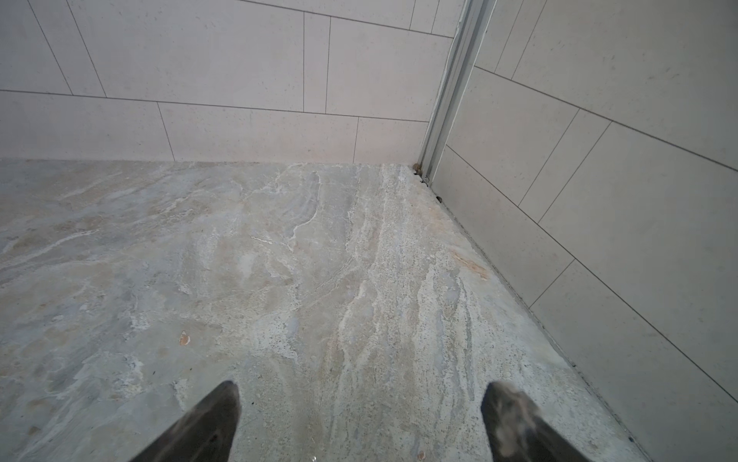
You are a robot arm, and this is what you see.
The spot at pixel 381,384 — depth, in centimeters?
Its depth is about 21.3 centimeters.

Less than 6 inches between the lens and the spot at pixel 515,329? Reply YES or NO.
NO

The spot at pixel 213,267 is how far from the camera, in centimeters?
Estimated at 27.1 centimeters.

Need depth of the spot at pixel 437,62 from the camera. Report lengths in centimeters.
I'd say 44.2 centimeters.

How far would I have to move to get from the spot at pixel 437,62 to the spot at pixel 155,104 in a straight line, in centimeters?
I get 44.9 centimeters.

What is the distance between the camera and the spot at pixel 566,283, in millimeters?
Its depth is about 305 millimeters.

